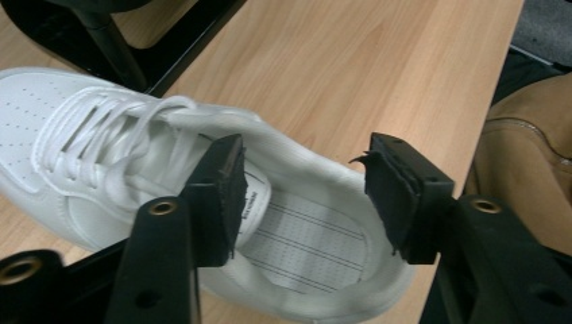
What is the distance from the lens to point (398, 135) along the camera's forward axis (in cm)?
24.6

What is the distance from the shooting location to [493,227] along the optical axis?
6.5 centimetres

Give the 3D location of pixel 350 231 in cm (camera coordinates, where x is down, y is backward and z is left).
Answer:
(4.7, -20.0, -4.4)

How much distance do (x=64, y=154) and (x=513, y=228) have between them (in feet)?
0.601

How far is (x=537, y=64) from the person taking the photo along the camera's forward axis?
0.383 m

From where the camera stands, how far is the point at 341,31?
28.0cm

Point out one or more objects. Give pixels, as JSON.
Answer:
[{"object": "white lace-up leather sneaker", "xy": [161, 165]}]

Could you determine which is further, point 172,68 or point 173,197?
point 172,68

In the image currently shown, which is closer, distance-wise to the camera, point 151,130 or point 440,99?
point 151,130

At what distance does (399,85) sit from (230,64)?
15.3 centimetres

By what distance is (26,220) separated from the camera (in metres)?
0.201

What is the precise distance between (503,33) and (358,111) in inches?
7.42

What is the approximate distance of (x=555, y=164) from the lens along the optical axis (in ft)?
0.843

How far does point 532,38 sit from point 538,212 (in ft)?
4.158

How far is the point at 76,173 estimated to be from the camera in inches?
5.69

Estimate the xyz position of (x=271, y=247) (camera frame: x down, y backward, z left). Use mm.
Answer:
(58, -199, 10)

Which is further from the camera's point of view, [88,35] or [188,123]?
[88,35]

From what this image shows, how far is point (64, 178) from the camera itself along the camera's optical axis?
0.146 metres
